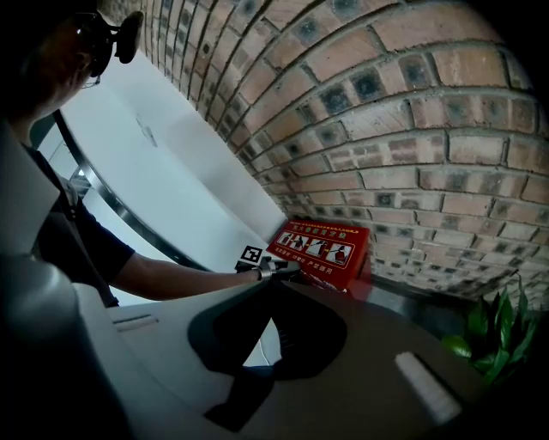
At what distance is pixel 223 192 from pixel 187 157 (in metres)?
0.214

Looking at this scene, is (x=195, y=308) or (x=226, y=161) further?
(x=226, y=161)

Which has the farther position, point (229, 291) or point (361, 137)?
point (361, 137)

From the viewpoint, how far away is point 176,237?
1.838 ft

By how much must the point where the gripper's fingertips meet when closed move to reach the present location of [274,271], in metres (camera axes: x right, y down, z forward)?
(0.013, 0.103, 0.244)

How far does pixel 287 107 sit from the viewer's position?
0.229 meters

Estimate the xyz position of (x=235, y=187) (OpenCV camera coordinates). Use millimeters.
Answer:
(-165, -129, 552)

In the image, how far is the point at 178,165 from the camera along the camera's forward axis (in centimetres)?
50.6

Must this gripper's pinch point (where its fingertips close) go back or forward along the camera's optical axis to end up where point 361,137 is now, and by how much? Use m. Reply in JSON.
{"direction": "forward", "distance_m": 0.085}

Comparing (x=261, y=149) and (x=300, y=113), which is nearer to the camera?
(x=300, y=113)

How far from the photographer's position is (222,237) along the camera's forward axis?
0.687 metres

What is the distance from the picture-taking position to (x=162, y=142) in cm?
39.6

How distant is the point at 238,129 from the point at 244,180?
0.744 ft

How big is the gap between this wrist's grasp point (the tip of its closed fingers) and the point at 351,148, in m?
0.279

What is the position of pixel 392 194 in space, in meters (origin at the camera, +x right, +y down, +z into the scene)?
(0.272, -0.051, 0.232)

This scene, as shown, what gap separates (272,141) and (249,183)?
0.867 feet

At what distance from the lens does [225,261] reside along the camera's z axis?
71.6 centimetres

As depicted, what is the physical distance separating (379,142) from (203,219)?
0.720 meters

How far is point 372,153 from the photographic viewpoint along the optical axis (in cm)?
20.0

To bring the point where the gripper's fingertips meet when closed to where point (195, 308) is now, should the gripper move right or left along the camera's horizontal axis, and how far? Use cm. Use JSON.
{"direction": "left", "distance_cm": 3.4}

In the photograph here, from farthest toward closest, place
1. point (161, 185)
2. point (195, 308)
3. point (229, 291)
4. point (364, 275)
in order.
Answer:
point (161, 185) > point (364, 275) > point (229, 291) > point (195, 308)

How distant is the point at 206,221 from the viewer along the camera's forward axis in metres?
0.629

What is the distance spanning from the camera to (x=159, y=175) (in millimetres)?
479

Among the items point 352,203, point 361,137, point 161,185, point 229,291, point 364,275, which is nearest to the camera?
point 229,291

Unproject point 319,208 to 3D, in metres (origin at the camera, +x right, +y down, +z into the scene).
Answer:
(0.170, -0.031, 0.456)

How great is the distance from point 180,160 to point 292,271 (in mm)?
611

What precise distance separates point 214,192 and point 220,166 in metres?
0.116
